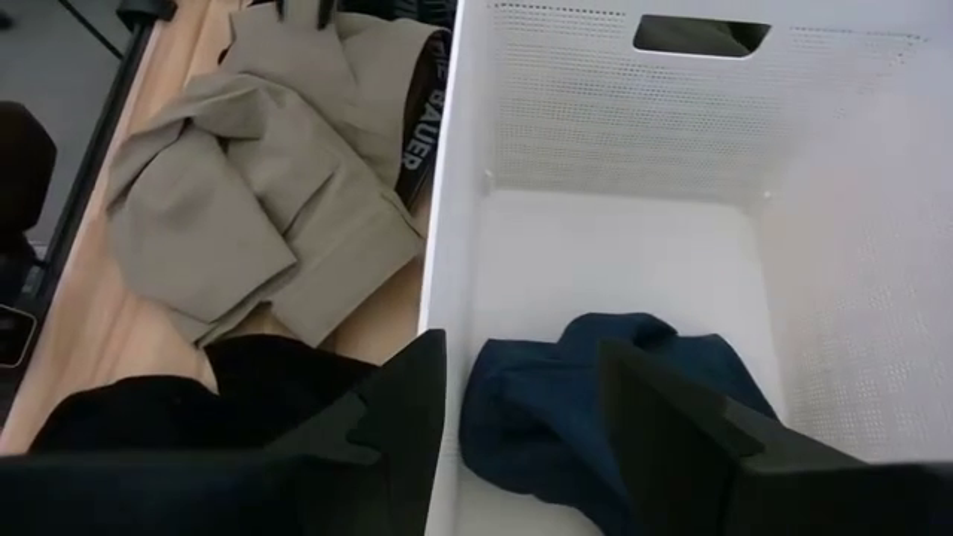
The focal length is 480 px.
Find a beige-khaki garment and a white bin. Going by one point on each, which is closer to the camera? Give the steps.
Beige-khaki garment: at (259, 218), depth ≈ 37.3 cm
White bin: at (712, 192), depth ≈ 42.8 cm
Depths: 37.3 < 42.8
Closer to the camera: beige-khaki garment
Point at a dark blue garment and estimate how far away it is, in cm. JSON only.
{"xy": [533, 441], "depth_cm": 31.1}
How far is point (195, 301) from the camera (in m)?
0.38
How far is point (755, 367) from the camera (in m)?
0.39
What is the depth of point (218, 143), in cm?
40.9
